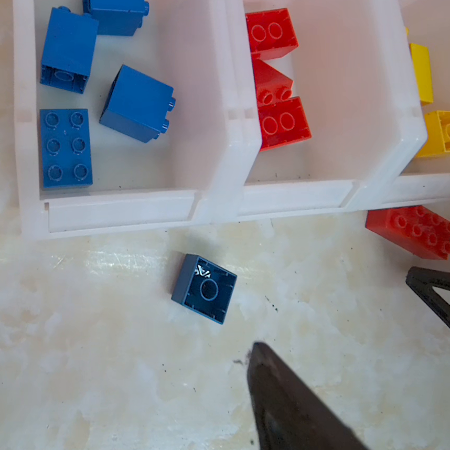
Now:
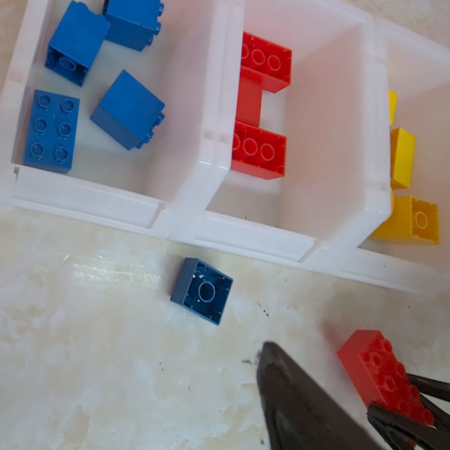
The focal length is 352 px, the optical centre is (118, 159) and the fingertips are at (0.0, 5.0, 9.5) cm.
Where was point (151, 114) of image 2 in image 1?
[162, 102]
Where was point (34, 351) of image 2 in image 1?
[30, 357]
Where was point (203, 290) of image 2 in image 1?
[205, 288]
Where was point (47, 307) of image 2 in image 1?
[41, 312]
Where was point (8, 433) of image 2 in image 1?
[6, 442]
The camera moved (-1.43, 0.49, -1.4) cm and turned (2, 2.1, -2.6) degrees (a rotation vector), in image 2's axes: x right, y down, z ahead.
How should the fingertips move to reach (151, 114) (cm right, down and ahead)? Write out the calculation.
Match in image 1: (162, 102)
Lens distortion: small
Corrected for the turn = (162, 102) rotated by (-2, -2.1, 2.6) degrees = (151, 116)
Disparity in y = 116 − 114 = 2 px, too small to triangulate
Estimated depth ≈ 24.5 cm
Right of the camera ≈ 2.3 cm
Down from the camera ≈ -2.9 cm
From the fingertips = (right, down, depth) − fingertips = (2.3, -2.9, 24.5) − (0.0, 5.0, 9.5) = (2.3, -7.9, 15.0) cm
Between the fingers? no
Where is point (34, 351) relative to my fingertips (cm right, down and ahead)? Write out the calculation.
Match in image 1: (30, 357)
Lens distortion: small
Corrected for the turn = (30, 357) rotated by (-2, -2.1, 2.6) degrees = (5, 371)
Disparity in x = 5 − 34 = -29 px
Pixels from centre = 5 − 118 = -113 px
Depth = (focal length × move right − pixels from centre × move ahead) ÷ disparity = (352 × (-1.43) − (-113) × (-1.4)) ÷ (-29) = (-503.36 − 158.2) ÷ (-29) = -661.56 ÷ (-29) = 22.8 cm
Right of the camera ≈ -5.5 cm
Down from the camera ≈ 11.6 cm
From the fingertips = (right, down, depth) − fingertips = (-5.5, 11.6, 22.8) − (0.0, 5.0, 9.5) = (-5.5, 6.6, 13.3) cm
Between the fingers? no
